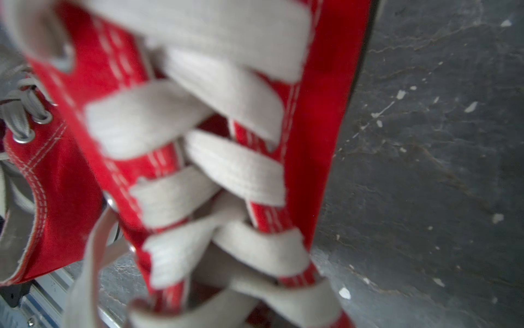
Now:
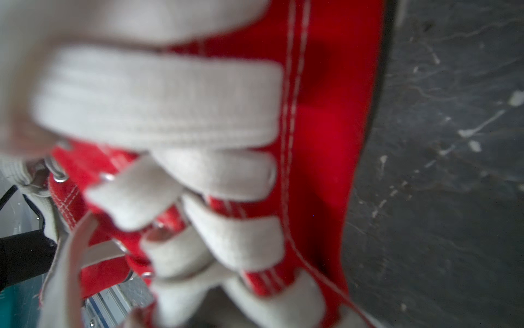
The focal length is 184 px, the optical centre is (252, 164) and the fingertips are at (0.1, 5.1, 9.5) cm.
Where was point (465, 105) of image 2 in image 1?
[375, 97]
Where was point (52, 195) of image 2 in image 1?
[11, 157]
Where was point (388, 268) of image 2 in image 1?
[329, 210]
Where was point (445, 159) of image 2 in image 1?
[364, 132]
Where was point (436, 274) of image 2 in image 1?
[357, 210]
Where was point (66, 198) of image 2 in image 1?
[29, 160]
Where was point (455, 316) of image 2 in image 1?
[366, 235]
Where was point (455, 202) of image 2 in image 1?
[368, 160]
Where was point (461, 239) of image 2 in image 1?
[371, 184]
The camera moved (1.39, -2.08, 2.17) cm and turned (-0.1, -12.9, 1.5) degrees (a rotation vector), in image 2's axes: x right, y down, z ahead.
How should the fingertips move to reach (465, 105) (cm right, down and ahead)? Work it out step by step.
In image 1: (375, 97)
Lens distortion: small, but non-square pixels can throw off triangulation
Estimated depth ≈ 8.0 cm
Right of the camera ≈ 9.3 cm
Down from the camera ≈ -2.4 cm
Offset = (right, down, depth) − fingertips = (9.3, -2.4, 8.0) − (0.1, 5.1, 9.5) = (9.2, -7.5, -1.5) cm
Is that point where the fingertips would close? no
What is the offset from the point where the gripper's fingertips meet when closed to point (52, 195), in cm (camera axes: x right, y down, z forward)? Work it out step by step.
In image 1: (11, 157)
Lens distortion: small
Without the rotation = (11, 157) rotated by (0.1, 12.9, -1.5) degrees = (99, 163)
Parallax in x = 99 − 52 = 47 px
Pixels from centre = 99 − 252 = -153 px
Depth = (focal length × move right − pixels from centre × move ahead) ÷ parallax = (184 × 1.39 − (-153) × 2.17) ÷ 47 = (255.76 − (-332.01)) ÷ 47 = 587.77 ÷ 47 = 12.5 cm
Right of the camera = (x − centre x) × depth ÷ focal length = (52 − 252) × 12.5 ÷ 184 = -13.6 cm
Down from the camera = (y − centre y) × depth ÷ focal length = (195 − 164) × 12.5 ÷ 184 = 2.1 cm
Offset = (right, down, depth) − fingertips = (-13.6, 2.1, 12.5) − (0.1, 5.1, 9.5) = (-13.7, -3.0, 3.0) cm
Is that point where the fingertips would close? no
